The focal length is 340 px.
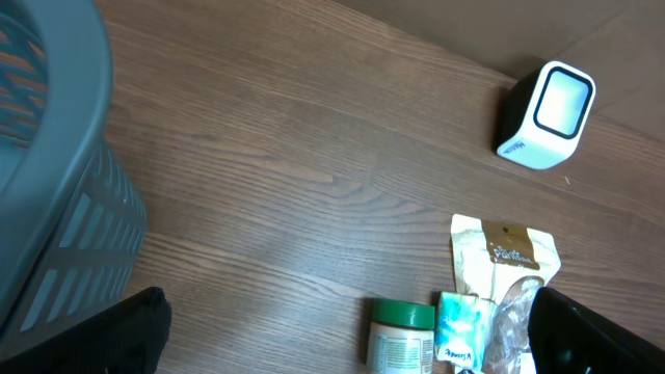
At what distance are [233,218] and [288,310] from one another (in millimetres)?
119

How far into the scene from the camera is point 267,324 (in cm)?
36.6

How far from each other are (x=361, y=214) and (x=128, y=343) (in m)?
0.356

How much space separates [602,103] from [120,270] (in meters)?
0.705

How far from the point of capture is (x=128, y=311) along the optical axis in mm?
77

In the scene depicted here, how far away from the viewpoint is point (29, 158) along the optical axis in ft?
0.330

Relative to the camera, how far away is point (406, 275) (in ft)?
1.376

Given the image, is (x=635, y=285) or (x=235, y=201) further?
(x=635, y=285)

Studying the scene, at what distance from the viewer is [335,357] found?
1.231 ft

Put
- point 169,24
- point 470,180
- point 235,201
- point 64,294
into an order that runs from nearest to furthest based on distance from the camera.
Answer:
point 64,294 < point 235,201 < point 169,24 < point 470,180

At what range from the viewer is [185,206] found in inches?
14.65

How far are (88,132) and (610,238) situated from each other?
0.659 m

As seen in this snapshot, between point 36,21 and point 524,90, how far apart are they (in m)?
0.518

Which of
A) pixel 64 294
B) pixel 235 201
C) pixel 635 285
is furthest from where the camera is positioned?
pixel 635 285

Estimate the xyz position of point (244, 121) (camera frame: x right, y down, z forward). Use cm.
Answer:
(-10.9, -8.2, 41.2)

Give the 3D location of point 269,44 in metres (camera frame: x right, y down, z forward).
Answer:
(-0.085, -0.191, 0.446)

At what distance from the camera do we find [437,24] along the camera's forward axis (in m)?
0.491

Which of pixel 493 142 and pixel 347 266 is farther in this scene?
pixel 493 142

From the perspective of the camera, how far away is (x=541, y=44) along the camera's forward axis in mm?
476

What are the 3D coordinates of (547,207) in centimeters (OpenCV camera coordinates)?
(31.8, 2.9, 50.0)

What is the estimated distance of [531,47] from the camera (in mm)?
484

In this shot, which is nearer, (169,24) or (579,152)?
(169,24)

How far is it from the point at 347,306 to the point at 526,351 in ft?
0.724
